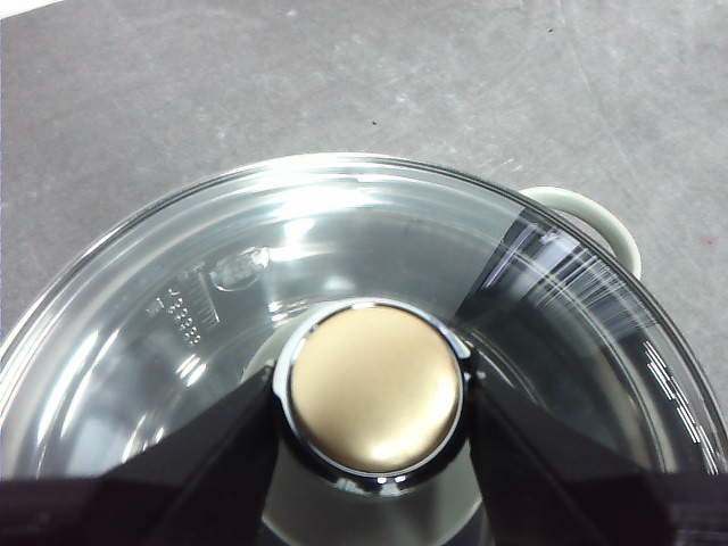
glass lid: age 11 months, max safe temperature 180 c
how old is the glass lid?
11 months

For the log: distance between the knob at (375, 388) and the spot at pixel (377, 46)? I need it in meters.
0.440

which one closer to camera, the spot at pixel (371, 97) or the spot at pixel (470, 265)?
spot at pixel (470, 265)

Could you estimate how far the spot at pixel (444, 135) is from the camera? I need it in meters.
0.438

Where along the depth axis is the knob at (375, 388), counting from the camera? I need it in meters.
0.125

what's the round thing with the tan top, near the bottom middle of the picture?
a lid knob

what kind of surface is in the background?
it's a plain grey surface with a few small specks on it.

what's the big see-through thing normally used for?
covering a pot or bowl

